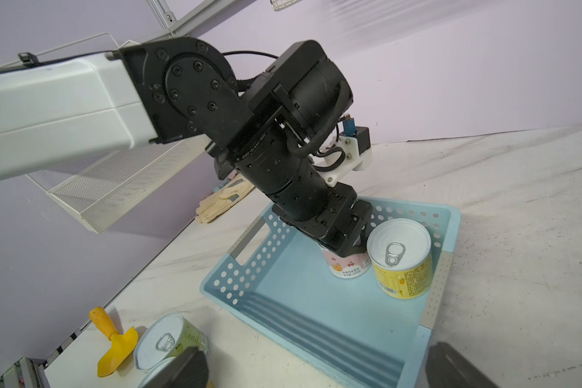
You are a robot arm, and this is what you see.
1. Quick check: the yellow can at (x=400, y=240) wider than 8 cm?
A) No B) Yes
A
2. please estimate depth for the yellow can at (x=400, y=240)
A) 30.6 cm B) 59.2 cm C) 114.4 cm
A
